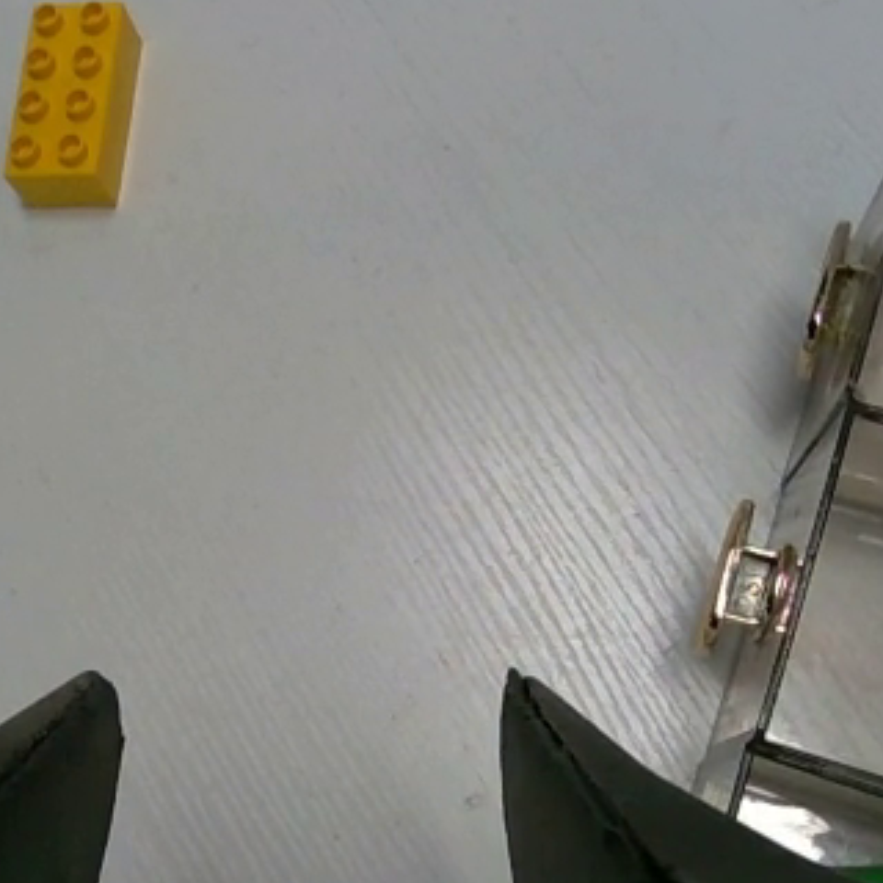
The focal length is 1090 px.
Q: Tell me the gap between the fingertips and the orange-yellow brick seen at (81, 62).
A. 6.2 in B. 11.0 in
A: B.
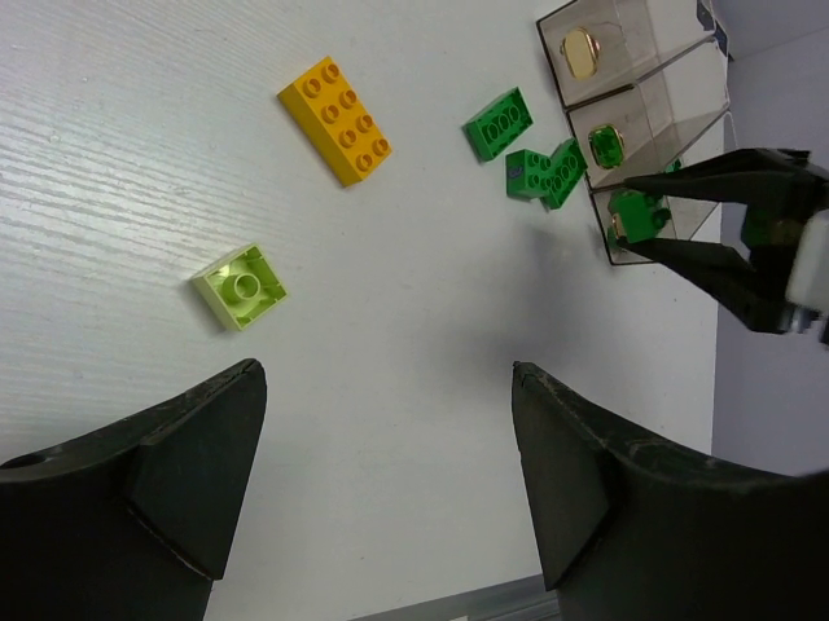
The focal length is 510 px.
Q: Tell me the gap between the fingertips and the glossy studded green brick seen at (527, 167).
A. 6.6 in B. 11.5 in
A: B.
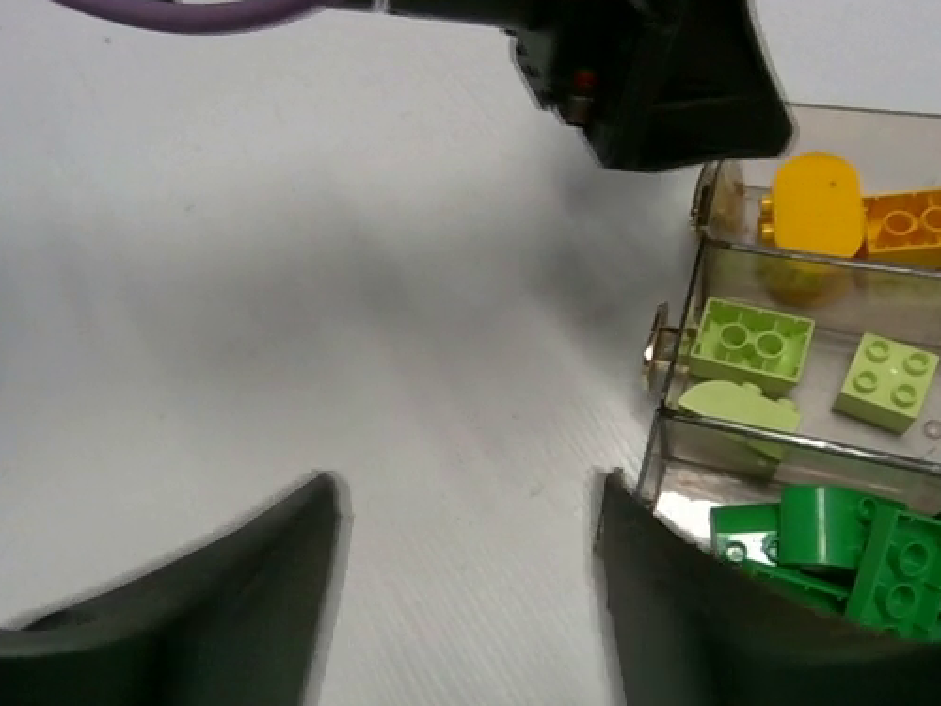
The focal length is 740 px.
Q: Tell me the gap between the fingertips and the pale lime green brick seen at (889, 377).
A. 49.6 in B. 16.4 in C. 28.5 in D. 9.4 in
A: D.
